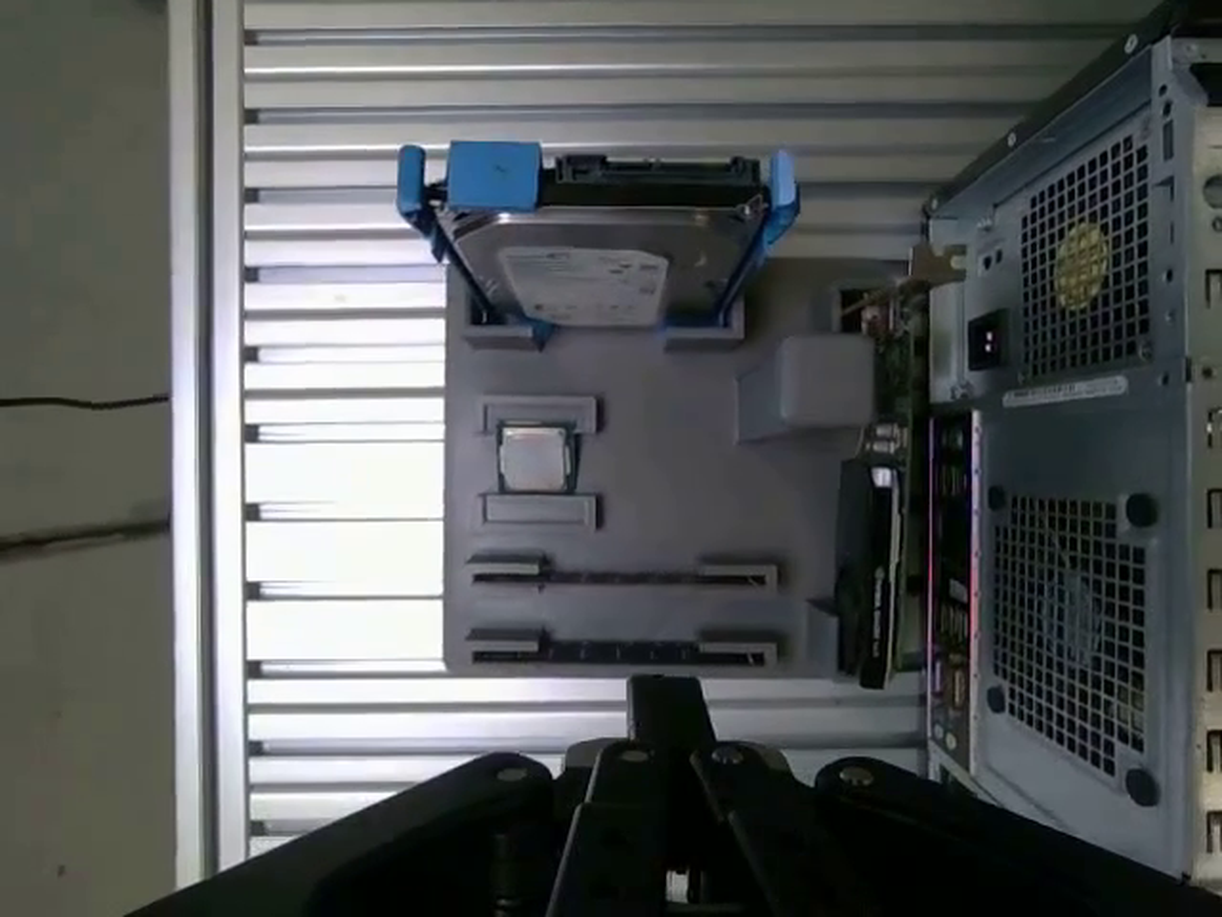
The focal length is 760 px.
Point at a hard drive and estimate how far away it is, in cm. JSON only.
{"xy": [587, 239], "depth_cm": 23.8}
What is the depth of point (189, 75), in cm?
37.1
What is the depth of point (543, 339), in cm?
35.9
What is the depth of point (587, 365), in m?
0.366
